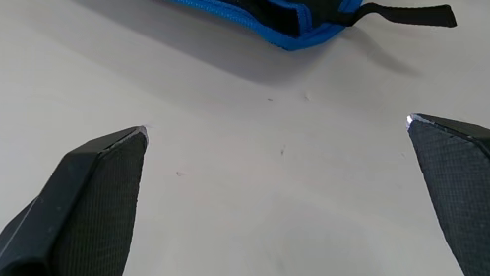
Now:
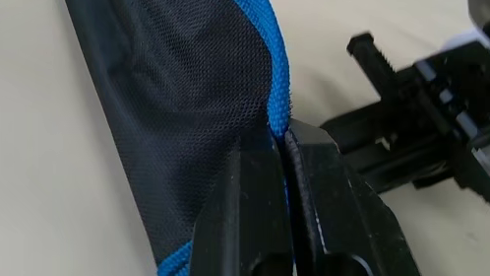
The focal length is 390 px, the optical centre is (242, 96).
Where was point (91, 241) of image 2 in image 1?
[207, 27]
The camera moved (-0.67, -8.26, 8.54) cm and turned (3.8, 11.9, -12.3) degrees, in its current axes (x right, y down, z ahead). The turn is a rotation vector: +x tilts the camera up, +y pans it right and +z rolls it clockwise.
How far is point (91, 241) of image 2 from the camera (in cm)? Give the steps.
In image 1: (207, 27)
Lens distortion: small
Without the rotation = (207, 27) rotated by (-3.8, -11.9, 12.3) degrees = (137, 36)
Parallax in y = 36 - 241 = -205 px
Pixels from centre = 36 - 96 = -60 px
Depth = (focal length × move down - pixels from centre × move ahead) / parallax = (390 × (-8.26) - (-60) × 8.54) / (-205) = (-3221.4 - (-512.4)) / (-205) = -2709 / (-205) = 13.2 cm
